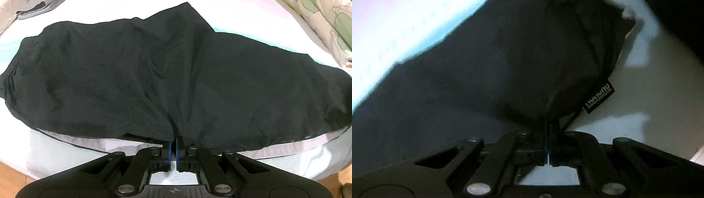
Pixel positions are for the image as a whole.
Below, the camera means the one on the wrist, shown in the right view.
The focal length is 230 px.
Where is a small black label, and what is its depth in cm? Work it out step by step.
Pixel: (598, 97)
Edge pixels: (585, 110), (612, 84)
Apparent size = sqrt((612 - 585)**2 + (110 - 84)**2) = 37 px
Physical size ~ 3.2 cm
Distance from the camera = focal length * physical size / apparent size = 230 * 3.2 / 37 = 19.9 cm
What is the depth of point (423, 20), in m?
0.310
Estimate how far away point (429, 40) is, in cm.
28.1
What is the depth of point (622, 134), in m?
0.171
